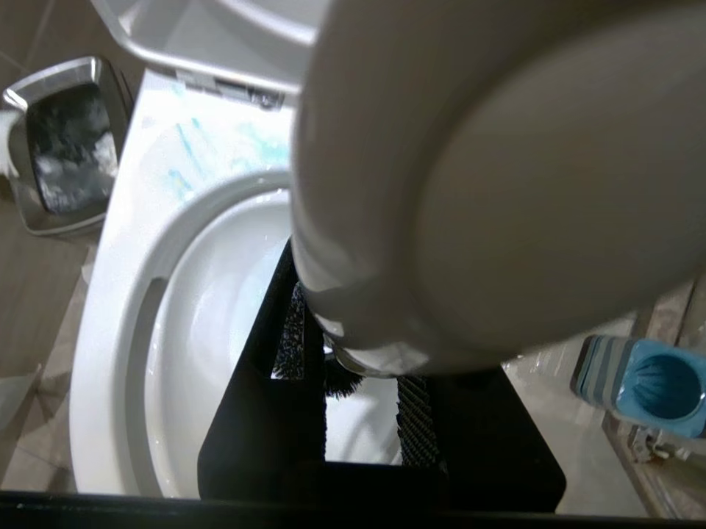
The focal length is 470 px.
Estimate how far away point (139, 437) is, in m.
0.487
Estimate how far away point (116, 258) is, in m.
0.458
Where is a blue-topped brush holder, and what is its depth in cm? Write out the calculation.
Pixel: (643, 379)
Edges: (634, 421), (658, 342)
Span in the image = sqrt((658 - 634)^2 + (421 - 342)^2) = 83 px
Real span: about 10.4 cm
Depth = focal length * real span / span in the image = 470 * 10.4 / 83 = 58.9 cm
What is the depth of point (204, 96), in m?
0.456
